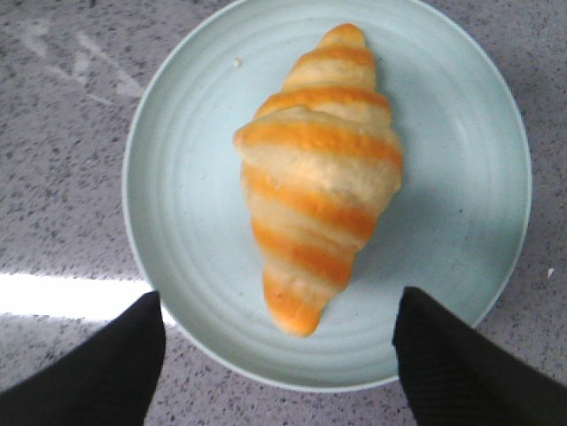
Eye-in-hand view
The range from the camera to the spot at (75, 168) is 24 centimeters.
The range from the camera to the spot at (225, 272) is 23 centimeters.
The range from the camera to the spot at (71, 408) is 7 centimeters.
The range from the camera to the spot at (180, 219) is 23 centimeters.
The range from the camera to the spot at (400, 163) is 21 centimeters.
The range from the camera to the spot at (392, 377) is 21 centimeters.
